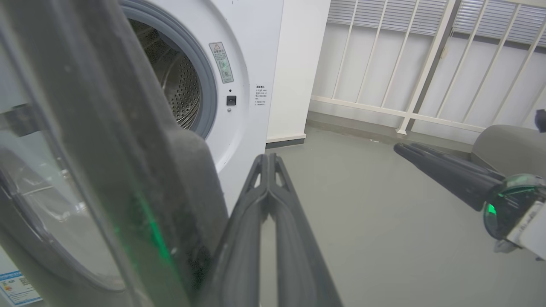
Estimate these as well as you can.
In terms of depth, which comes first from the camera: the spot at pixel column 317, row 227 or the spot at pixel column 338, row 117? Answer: It's the spot at pixel column 317, row 227.
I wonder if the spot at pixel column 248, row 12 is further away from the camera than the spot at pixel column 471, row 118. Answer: No.
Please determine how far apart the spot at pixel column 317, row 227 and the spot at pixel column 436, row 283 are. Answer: About 41.3 cm apart.
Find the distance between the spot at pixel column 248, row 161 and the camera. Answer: Roughly 55.3 cm.
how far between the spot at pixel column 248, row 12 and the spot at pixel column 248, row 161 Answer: That's roughly 33.4 cm.
